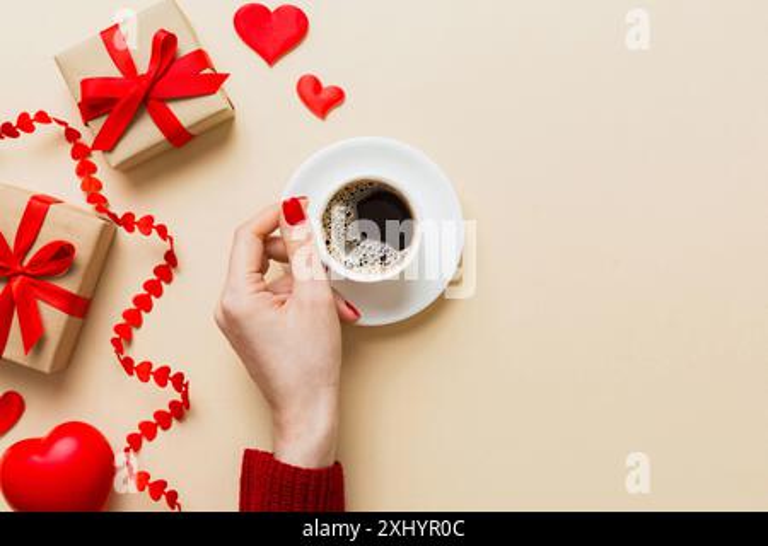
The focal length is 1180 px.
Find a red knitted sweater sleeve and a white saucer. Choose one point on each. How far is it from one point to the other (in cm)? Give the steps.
Red knitted sweater sleeve: pixel (289, 487), depth ~ 91.2 cm
White saucer: pixel (418, 190), depth ~ 96.0 cm
Difference across the image ~ 25.5 cm
Depth difference = 96.0 - 91.2 = 4.8 cm
Total distance = sqrt(difference across the image**2 + depth difference**2) = sqrt(25.5**2 + 4.8**2) = 25.9 cm
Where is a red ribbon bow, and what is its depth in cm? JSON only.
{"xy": [145, 87], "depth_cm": 97.1}
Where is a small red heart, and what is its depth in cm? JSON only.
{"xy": [320, 96], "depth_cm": 100.1}
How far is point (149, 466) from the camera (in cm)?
100.2
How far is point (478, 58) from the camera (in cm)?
101.2
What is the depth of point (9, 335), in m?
0.975
